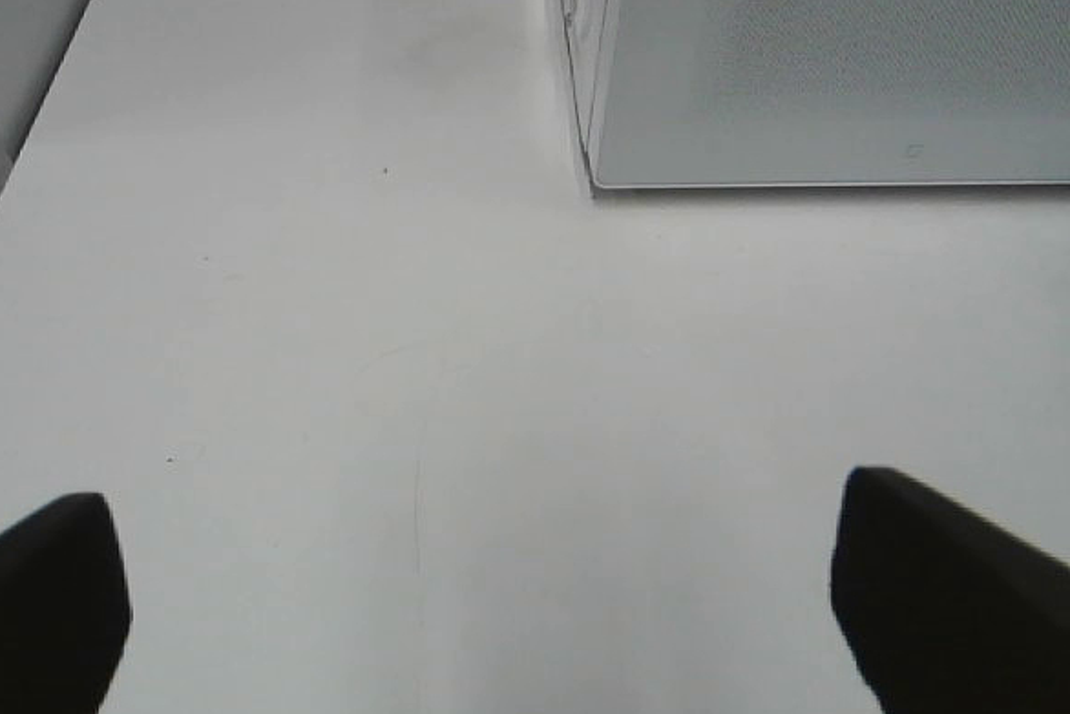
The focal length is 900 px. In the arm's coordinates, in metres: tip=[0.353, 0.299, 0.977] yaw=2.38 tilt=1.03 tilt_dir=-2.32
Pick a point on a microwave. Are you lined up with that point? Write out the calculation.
Microwave: pixel (723, 83)
Spot straight below the gripper: below the picture
Error right in the picture ~ 0.128 m
Error up in the picture ~ 0.370 m
Picture right, in the arm's axes = (cos(yaw), sin(yaw)) = (cos(2.38), sin(2.38)) = (-0.724, 0.690)
Picture up, in the arm's axes = (-sin(yaw), cos(yaw)) = (-0.690, -0.724)
Move = error right * picture right + error up * picture up = 0.128 * (-0.724, 0.690) + 0.370 * (-0.690, -0.724) = (-0.348, -0.180) m
Target = tip + move = (0.353, 0.299) + (-0.348, -0.180) = (0.005, 0.119) m
Distance to move = sqrt((-0.348)**2 + (-0.180)**2) = 0.392 m
Lined up (within 0.02 m)? 0.392 >= 0.02, so no
